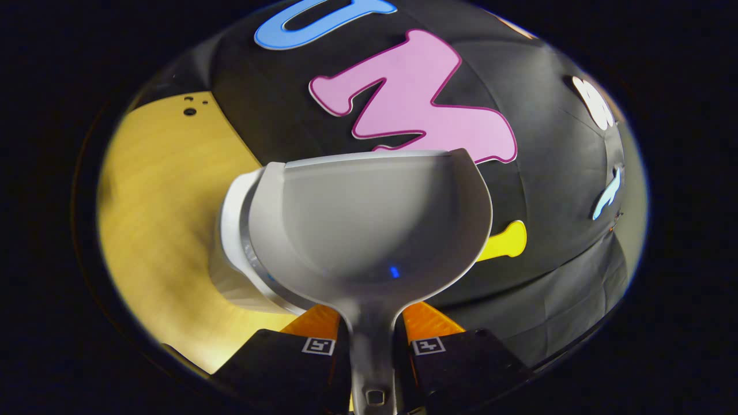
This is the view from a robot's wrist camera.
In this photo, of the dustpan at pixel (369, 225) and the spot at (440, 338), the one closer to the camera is the spot at (440, 338).
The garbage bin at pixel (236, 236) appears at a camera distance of 133 mm.
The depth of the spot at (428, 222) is 153 mm.
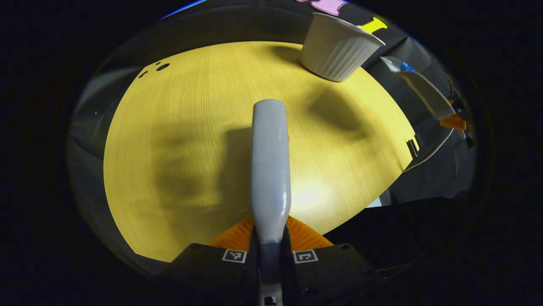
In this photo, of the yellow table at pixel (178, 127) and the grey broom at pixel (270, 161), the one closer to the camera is the grey broom.
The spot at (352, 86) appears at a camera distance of 302 mm.
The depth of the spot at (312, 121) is 229 mm.
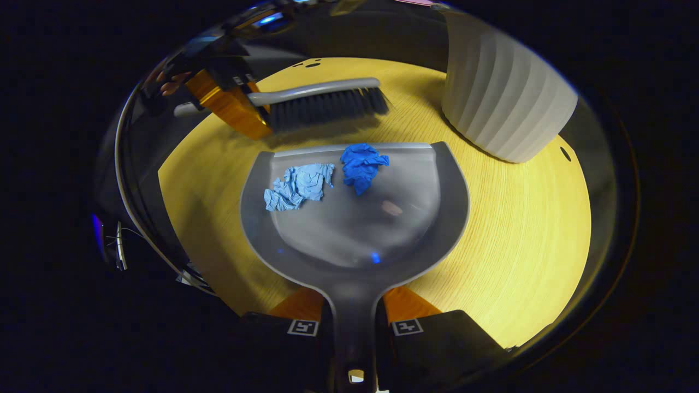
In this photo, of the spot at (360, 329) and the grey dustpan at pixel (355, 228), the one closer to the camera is the spot at (360, 329).
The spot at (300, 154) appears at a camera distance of 173 mm.
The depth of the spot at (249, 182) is 147 mm.
